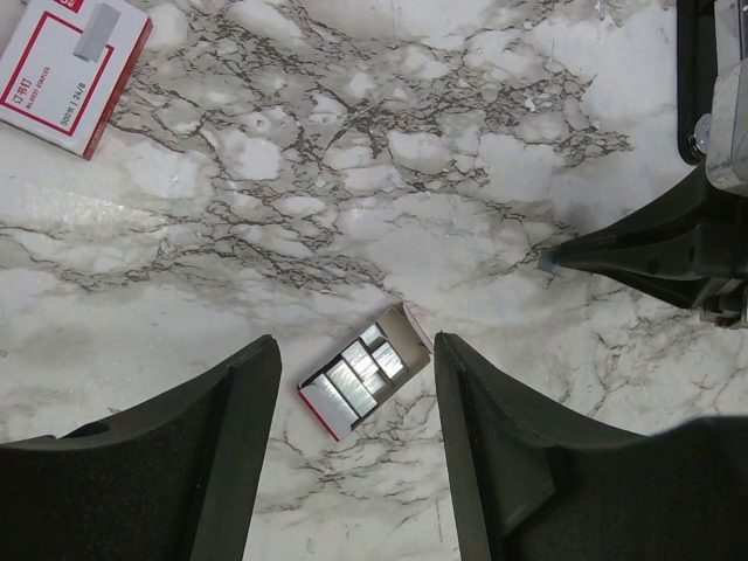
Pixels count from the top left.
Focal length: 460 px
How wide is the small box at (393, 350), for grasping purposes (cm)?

4.0 cm

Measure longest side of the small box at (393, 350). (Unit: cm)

7.6 cm

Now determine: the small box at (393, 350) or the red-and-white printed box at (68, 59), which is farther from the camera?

the small box

